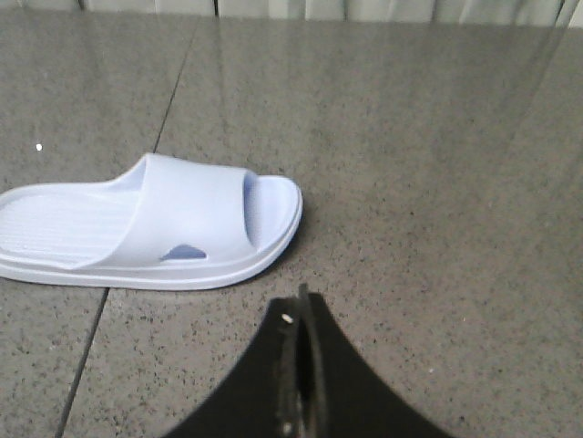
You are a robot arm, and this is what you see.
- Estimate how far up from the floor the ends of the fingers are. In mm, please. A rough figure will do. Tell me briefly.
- The drop is 170 millimetres.
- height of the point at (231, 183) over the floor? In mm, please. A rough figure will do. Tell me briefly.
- Its height is 46 millimetres.
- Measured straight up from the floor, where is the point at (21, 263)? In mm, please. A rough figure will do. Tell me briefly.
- Its height is 22 millimetres.
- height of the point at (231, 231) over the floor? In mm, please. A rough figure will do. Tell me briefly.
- Its height is 38 millimetres.
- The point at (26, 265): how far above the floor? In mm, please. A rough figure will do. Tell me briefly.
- Its height is 21 millimetres.
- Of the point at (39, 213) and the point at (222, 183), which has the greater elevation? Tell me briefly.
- It's the point at (222, 183).
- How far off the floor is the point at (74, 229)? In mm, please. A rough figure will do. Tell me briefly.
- It's 23 millimetres up.
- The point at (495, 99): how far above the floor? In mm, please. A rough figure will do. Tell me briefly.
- Its height is 0 millimetres.
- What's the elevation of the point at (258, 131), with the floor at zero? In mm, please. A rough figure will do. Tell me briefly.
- Its height is 0 millimetres.
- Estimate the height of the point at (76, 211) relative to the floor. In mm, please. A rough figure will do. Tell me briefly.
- It's 24 millimetres up.
